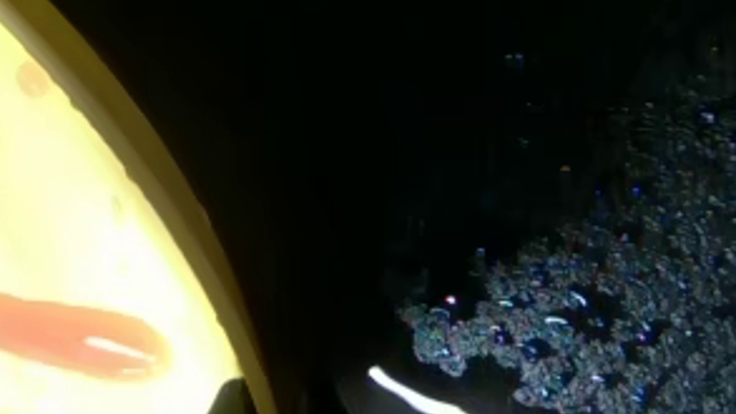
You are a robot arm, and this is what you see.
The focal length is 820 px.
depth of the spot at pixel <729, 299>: 9.7cm
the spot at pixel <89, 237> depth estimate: 9.9cm
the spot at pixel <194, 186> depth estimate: 9.6cm
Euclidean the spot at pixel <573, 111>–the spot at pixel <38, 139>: 6.1cm
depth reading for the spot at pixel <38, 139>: 9.3cm
